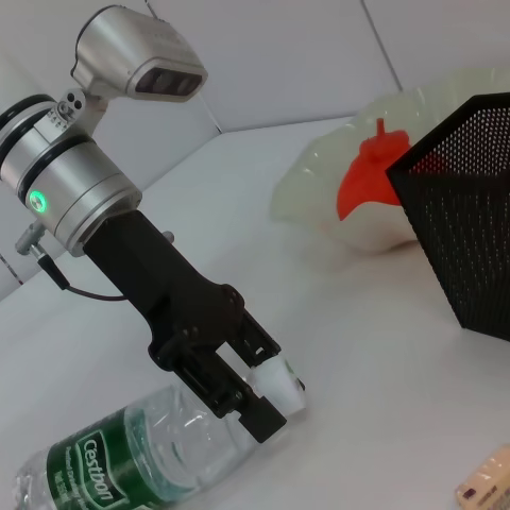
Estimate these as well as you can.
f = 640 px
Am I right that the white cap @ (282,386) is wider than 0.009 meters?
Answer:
Yes
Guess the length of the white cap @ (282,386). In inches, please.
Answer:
Around 1.2 inches
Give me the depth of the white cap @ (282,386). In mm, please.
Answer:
Around 350 millimeters
